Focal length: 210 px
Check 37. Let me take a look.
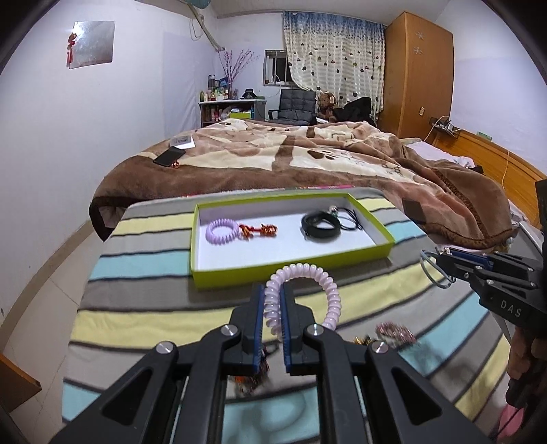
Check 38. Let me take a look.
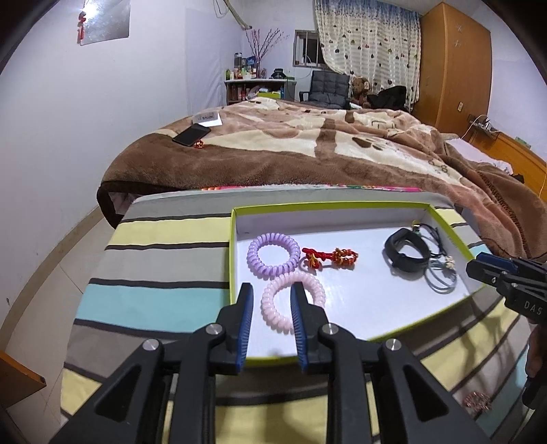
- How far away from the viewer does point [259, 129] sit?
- Roughly 75.4cm
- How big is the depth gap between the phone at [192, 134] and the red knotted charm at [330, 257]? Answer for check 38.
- Roughly 45.4cm
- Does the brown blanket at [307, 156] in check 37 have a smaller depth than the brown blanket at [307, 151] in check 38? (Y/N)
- N
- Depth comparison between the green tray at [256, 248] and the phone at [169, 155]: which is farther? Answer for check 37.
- The phone
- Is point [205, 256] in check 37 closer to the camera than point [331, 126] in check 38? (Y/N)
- Y
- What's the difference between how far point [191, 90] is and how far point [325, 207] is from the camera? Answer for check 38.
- Roughly 128.1cm
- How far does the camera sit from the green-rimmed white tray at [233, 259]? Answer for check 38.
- Roughly 17.5cm
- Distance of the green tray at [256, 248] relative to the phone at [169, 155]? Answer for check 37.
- Roughly 71.6cm
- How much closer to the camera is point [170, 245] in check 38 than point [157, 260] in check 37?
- 4.5cm
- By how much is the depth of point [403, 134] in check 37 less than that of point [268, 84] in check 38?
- 44.6cm
